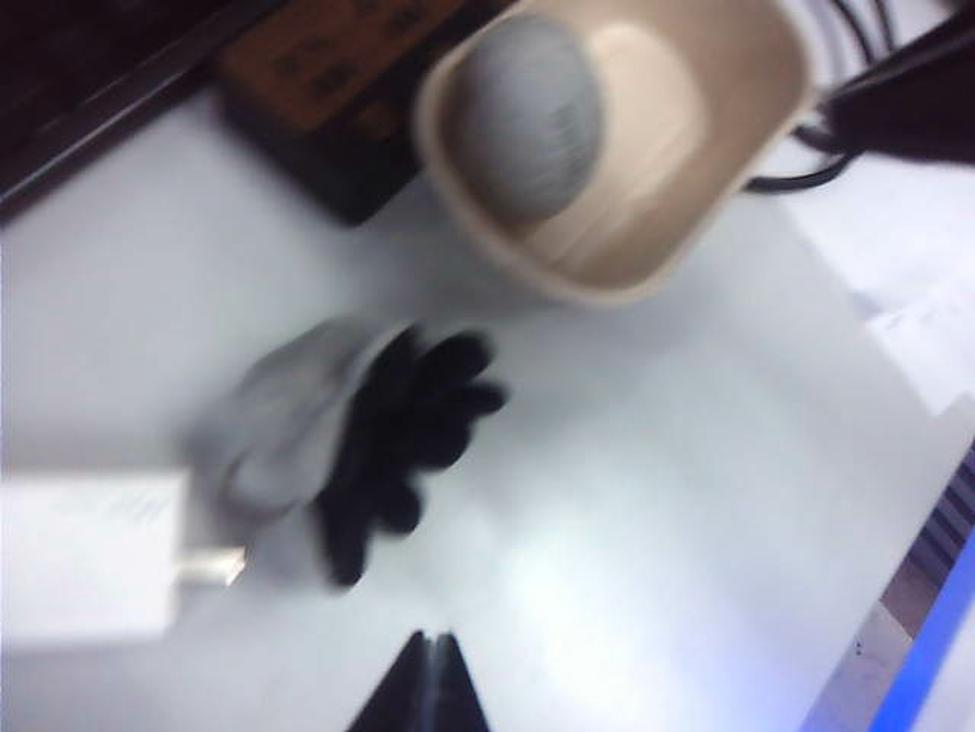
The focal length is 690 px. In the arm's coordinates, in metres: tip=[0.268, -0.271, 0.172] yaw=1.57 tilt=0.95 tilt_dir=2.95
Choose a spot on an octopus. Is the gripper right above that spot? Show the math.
Octopus: at (358, 433)
Going straight down, the gripper lands at: (351, 661)
Offset right in the image ≈ -0.009 m
Offset up in the image ≈ 0.055 m
Image right, in the arm's axes = (cos(yaw), sin(yaw)) = (cos(1.57), sin(1.57)) = (0.001, 1.000)
Image up, in the arm's axes = (-sin(yaw), cos(yaw)) = (-1.000, 0.001)
Move = offset right × image right + offset up × image up = -0.009 × (0.001, 1.000) + 0.055 × (-1.000, 0.001) = (-0.055, -0.009) m
Goal = tip + move = (0.268, -0.271) + (-0.055, -0.009) = (0.213, -0.280) m
Distance to move = √((-0.055)² + (-0.009)²) = 0.056 m
Lined up (within 0.02 m)? 0.056 ≥ 0.02, so no
